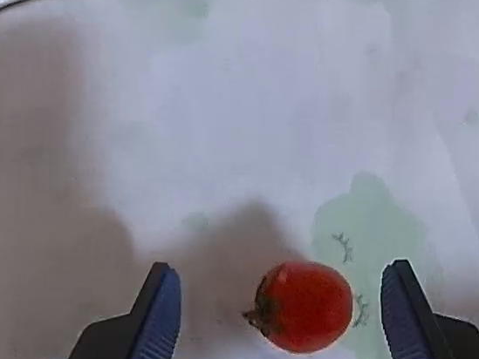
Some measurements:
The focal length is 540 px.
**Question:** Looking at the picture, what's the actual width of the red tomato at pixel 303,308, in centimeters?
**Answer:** 2.8 cm

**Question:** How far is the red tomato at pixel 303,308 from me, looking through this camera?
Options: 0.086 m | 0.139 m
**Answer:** 0.139 m

